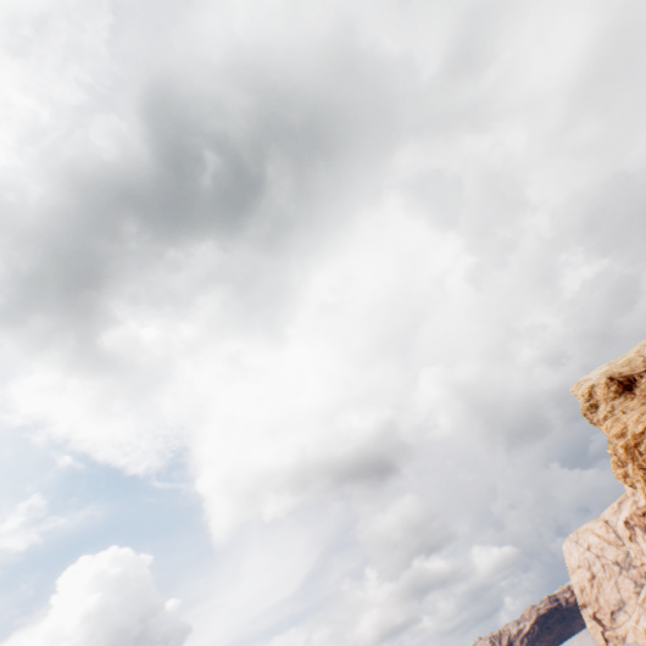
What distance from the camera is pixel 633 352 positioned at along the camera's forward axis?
63.9 metres

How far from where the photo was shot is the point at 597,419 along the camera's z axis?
61.7 meters

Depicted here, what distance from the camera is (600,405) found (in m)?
61.2

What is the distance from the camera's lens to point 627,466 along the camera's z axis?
53.2 meters

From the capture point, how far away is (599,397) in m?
61.6
